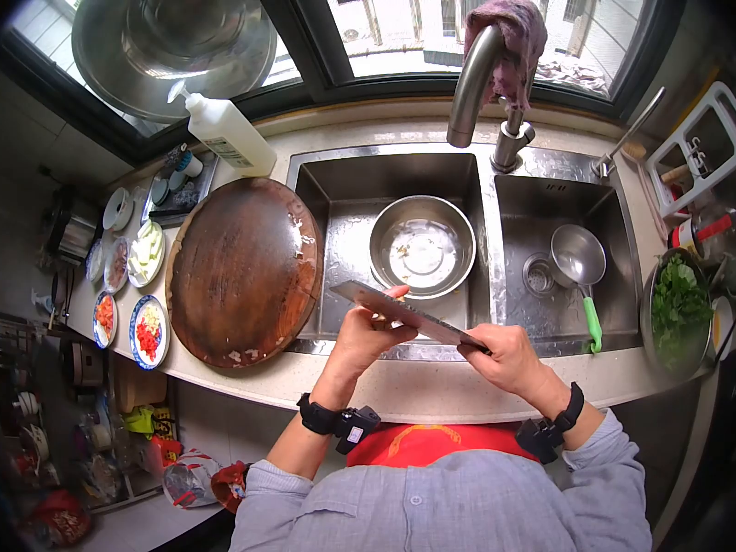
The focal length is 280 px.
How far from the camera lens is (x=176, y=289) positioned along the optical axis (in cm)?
51.0

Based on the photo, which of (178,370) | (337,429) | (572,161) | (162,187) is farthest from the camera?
(162,187)

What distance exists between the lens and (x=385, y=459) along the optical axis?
1.072ft

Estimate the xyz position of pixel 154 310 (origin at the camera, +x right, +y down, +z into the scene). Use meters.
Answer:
(-0.537, 0.087, 0.557)

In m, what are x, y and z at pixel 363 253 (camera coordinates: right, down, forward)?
(-0.012, -0.055, 0.690)

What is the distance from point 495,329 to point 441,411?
18.6 centimetres

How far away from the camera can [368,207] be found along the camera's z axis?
0.718 m

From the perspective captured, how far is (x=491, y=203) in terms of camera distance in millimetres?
469

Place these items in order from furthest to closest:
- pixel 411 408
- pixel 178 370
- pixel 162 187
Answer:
pixel 162 187 → pixel 178 370 → pixel 411 408

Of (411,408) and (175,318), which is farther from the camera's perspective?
(175,318)

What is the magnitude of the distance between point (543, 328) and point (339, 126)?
2.140ft

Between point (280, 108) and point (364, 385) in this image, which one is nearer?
point (364, 385)

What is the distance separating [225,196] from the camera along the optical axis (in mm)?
533

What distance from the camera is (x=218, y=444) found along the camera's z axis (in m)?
1.322

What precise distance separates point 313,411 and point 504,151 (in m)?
0.517

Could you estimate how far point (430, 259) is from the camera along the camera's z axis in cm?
64.7

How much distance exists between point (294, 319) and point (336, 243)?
31.6 centimetres

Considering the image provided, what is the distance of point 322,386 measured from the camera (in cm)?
31.3

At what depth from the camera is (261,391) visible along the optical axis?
1.535ft

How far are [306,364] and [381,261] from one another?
0.290 meters

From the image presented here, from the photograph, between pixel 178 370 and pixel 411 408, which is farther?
pixel 178 370

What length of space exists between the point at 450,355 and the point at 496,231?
224 millimetres

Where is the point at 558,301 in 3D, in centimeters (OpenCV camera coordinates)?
(45.7, 6.2, 56.3)
